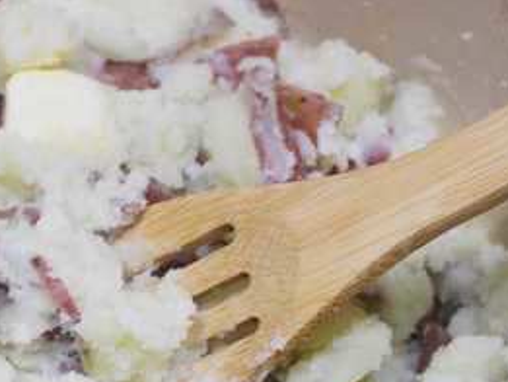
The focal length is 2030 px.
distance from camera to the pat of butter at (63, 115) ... 470 mm
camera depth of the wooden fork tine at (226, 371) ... 442 mm
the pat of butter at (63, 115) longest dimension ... 29 mm
